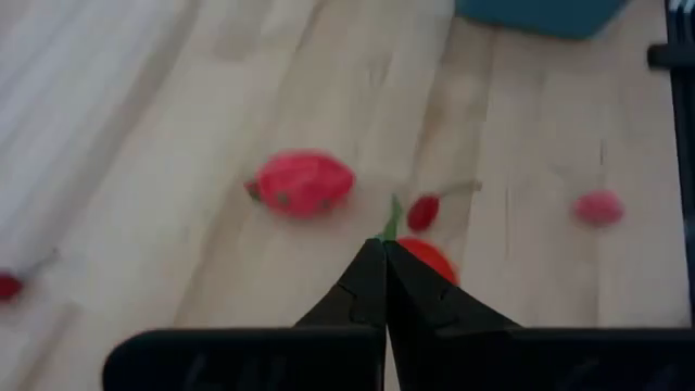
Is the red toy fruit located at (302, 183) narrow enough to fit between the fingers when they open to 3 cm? no
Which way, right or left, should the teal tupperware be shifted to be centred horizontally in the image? left
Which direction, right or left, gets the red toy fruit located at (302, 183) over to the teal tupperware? right
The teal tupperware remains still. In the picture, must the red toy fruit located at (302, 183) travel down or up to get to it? up
